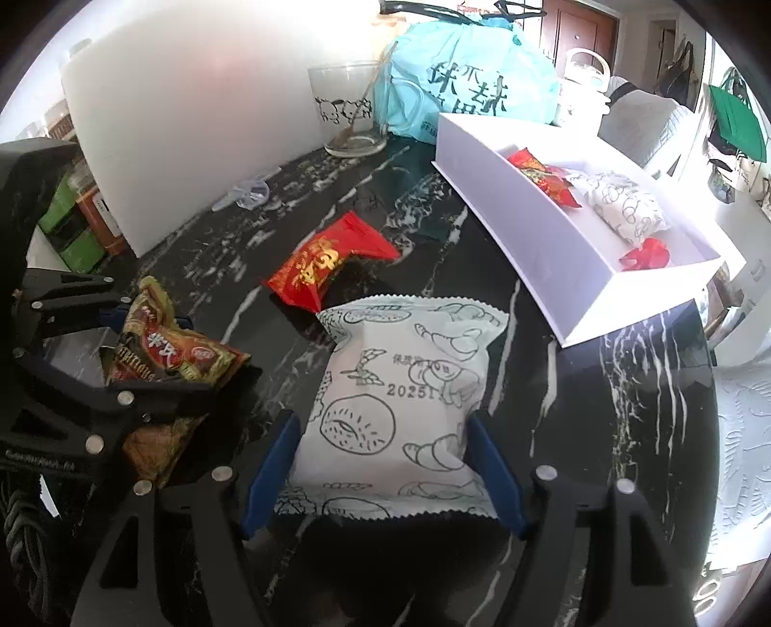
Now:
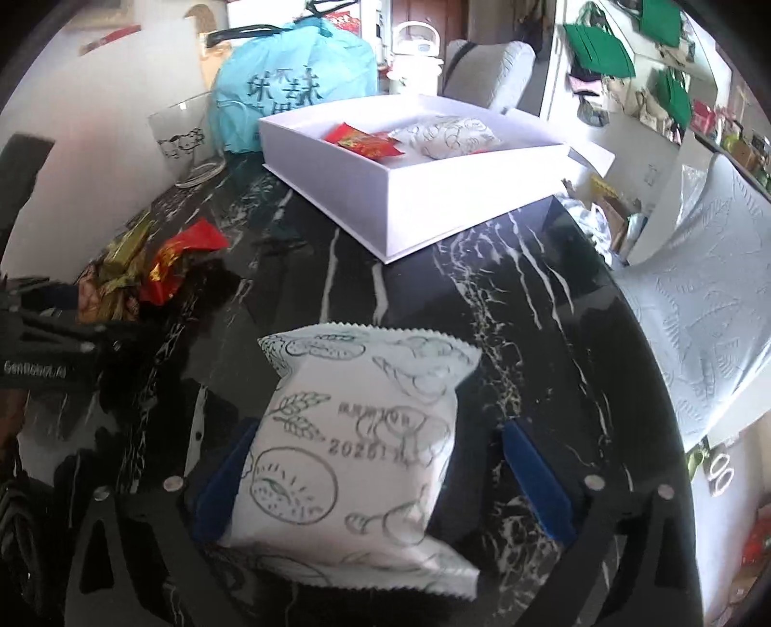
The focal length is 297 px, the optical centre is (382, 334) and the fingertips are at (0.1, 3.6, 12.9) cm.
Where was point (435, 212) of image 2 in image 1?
[616, 311]
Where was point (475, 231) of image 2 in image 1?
[635, 329]
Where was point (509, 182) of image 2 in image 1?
[676, 289]
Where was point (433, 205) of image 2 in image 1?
[622, 304]
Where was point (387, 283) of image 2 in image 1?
[558, 367]
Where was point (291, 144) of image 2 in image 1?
[479, 158]
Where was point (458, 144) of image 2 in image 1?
[633, 219]
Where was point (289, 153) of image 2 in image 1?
[475, 166]
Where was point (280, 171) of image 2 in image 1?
[453, 179]
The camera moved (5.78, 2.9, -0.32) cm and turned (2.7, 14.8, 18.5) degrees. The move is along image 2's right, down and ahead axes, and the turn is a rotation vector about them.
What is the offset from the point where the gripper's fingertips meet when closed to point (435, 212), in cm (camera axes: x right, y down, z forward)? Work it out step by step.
Match in image 1: (616, 311)
Lens distortion: too large to triangulate
Depth ≈ 16.6 cm
Right of the camera ≈ 3.2 cm
Down from the camera ≈ -7.3 cm
From the fingertips = (right, down, depth) - fingertips = (3.2, -7.3, 16.6) - (0.1, 3.6, 12.9) = (3.1, -10.9, 3.7) cm
Would closing now pinch that exact spot? no
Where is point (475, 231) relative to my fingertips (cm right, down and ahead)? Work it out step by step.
Match in image 1: (635, 329)
Lens distortion: too large to triangulate
Depth ≈ 19.8 cm
Right of the camera ≈ 6.8 cm
Down from the camera ≈ -7.4 cm
From the fingertips = (right, down, depth) - fingertips = (6.8, -7.4, 19.8) - (0.1, 3.6, 12.9) = (6.7, -11.0, 6.9) cm
Would closing now pinch that exact spot? no
